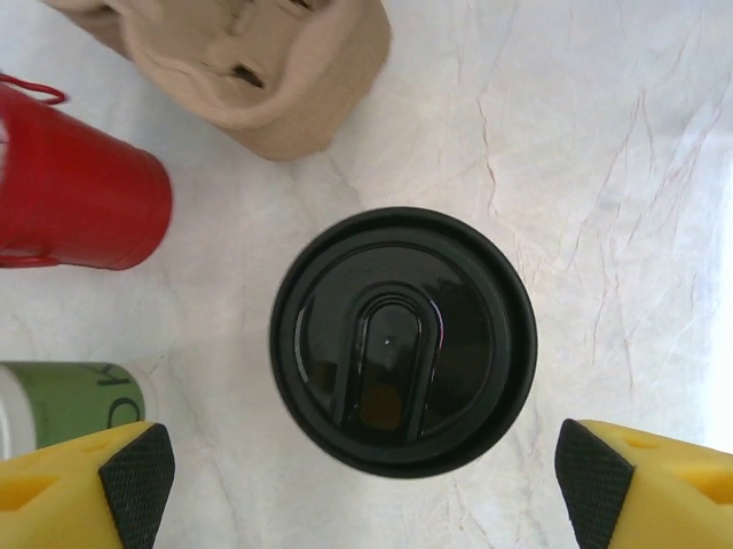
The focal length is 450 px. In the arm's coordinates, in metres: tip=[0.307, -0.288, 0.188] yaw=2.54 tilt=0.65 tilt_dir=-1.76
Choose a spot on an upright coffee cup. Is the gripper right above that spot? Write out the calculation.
Upright coffee cup: at (402, 341)
Going straight down, the gripper lands at: (405, 410)
Offset right in the picture ~ -0.001 m
Offset up in the picture ~ 0.020 m
Picture right, in the arm's axes = (cos(yaw), sin(yaw)) = (cos(2.54), sin(2.54)) = (-0.824, 0.566)
Picture up, in the arm's axes = (-sin(yaw), cos(yaw)) = (-0.566, -0.824)
Move = offset right * picture right + offset up * picture up = -0.001 * (-0.824, 0.566) + 0.020 * (-0.566, -0.824) = (-0.010, -0.017) m
Target = tip + move = (0.307, -0.288) + (-0.010, -0.017) = (0.297, -0.305) m
Distance to move = sqrt((-0.010)**2 + (-0.017)**2) = 0.01972 m
Lined up (within 0.02 m)? 0.01972 < 0.02, so yes
